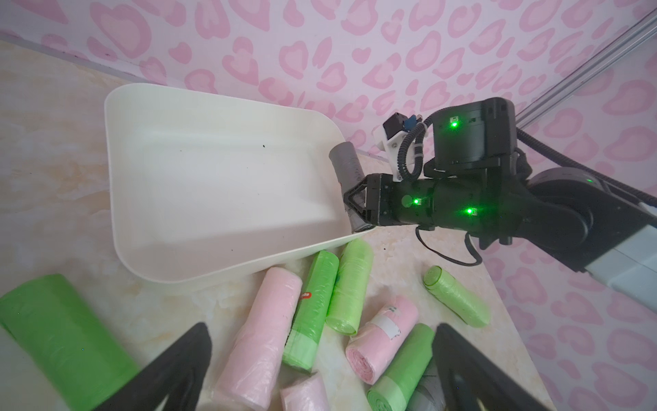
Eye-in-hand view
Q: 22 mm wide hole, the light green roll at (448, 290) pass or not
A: No
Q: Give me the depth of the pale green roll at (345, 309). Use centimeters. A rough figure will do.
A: 31 cm
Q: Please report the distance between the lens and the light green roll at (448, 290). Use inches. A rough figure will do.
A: 18 in
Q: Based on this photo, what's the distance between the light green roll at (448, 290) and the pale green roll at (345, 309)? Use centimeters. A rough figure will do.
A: 26 cm
